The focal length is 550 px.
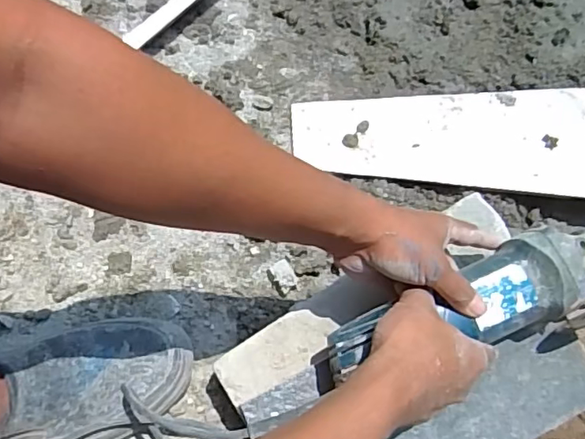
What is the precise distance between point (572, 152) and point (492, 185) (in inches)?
3.89

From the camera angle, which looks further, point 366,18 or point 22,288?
point 366,18

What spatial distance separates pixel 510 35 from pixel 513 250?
14.05 inches

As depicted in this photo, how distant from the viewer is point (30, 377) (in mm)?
460

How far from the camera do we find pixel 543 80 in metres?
0.657

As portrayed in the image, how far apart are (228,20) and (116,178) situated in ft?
1.465

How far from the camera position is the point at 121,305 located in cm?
55.4

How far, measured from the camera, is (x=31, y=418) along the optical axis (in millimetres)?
459

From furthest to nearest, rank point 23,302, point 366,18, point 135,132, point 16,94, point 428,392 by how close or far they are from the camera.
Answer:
1. point 366,18
2. point 23,302
3. point 428,392
4. point 135,132
5. point 16,94

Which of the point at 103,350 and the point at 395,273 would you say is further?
the point at 103,350

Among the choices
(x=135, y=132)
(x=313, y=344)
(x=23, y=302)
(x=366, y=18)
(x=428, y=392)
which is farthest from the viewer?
(x=366, y=18)

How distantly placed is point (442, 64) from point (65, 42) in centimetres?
51.5

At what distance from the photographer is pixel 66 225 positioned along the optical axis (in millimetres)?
570

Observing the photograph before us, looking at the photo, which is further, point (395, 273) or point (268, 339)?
point (268, 339)

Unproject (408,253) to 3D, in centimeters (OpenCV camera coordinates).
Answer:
(8.2, 2.4, 39.1)

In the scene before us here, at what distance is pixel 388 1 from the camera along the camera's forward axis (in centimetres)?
68.1

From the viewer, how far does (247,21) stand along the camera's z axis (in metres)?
0.664

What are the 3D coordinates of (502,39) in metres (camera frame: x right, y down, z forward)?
(0.260, -0.223, 0.680)

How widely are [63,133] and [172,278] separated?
1.082 ft

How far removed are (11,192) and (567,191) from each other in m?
0.579

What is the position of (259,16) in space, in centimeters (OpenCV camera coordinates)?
(-4.0, -24.4, 66.8)

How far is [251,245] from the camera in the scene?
1.921 feet

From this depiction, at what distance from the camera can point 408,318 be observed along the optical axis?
1.253 feet
